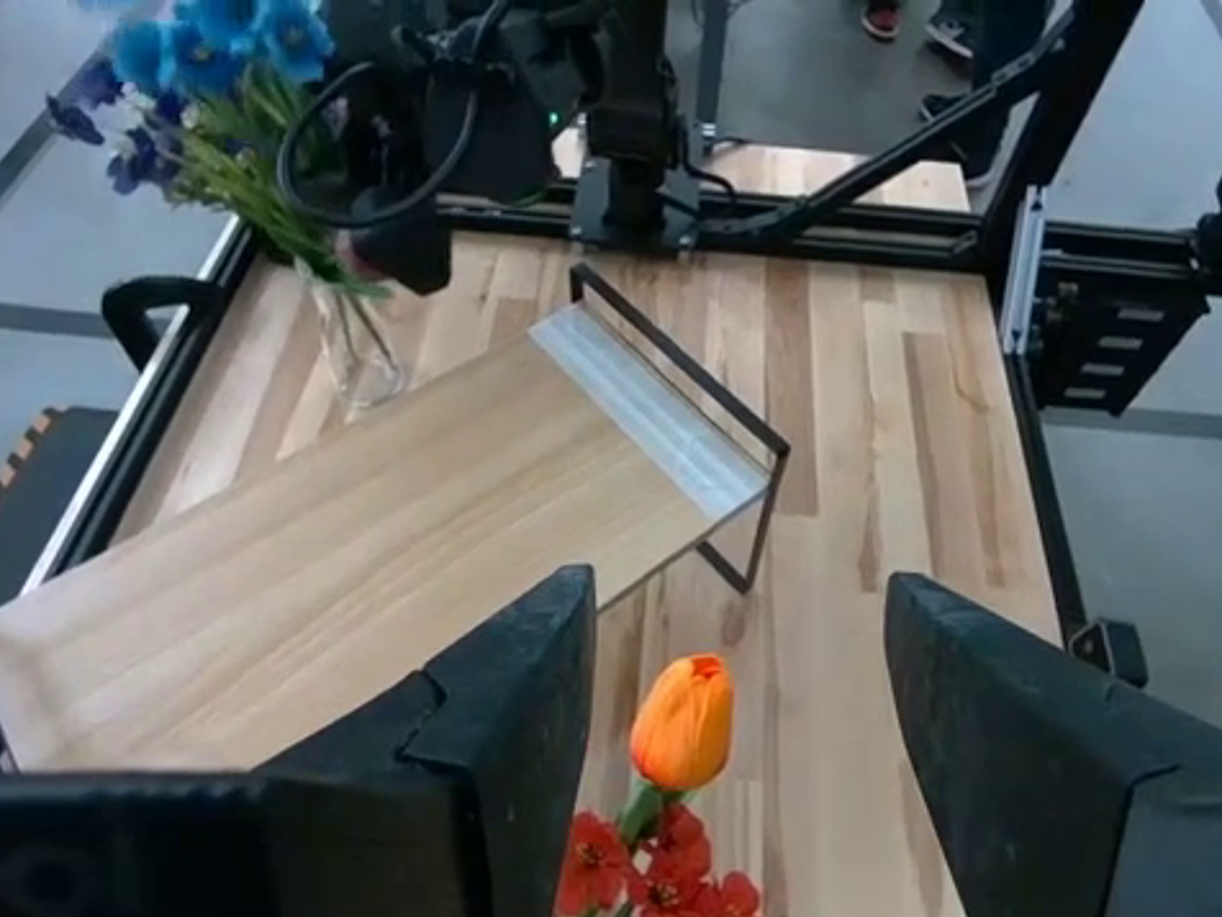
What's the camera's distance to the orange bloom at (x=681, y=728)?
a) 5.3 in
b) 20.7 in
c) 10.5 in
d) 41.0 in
c) 10.5 in
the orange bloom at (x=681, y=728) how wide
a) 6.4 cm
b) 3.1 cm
b) 3.1 cm
